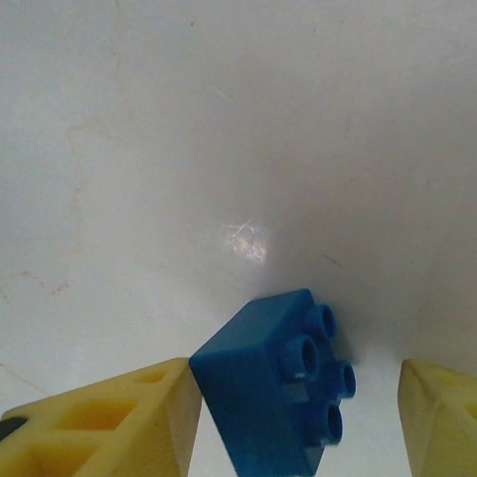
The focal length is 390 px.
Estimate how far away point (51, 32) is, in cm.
11.0
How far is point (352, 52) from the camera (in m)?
0.086
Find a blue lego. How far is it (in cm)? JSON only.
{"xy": [273, 383], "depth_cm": 7.8}
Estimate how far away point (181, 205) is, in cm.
11.1
